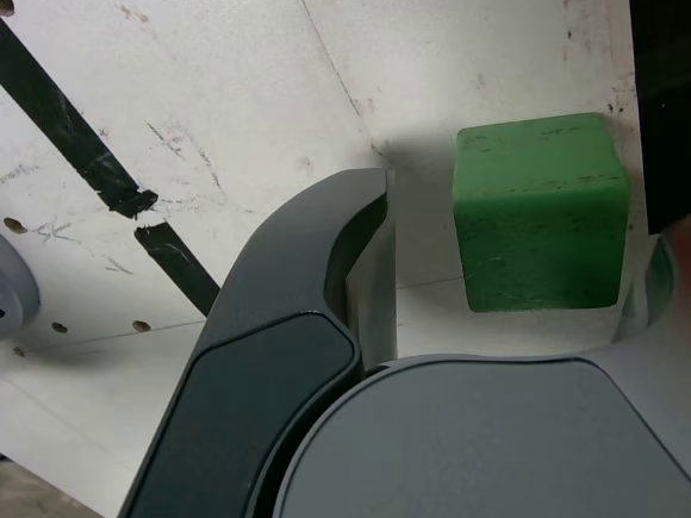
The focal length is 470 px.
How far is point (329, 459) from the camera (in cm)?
5.4
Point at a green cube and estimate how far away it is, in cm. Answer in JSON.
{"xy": [541, 185], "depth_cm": 11.1}
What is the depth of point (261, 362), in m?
0.069
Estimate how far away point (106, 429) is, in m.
0.319
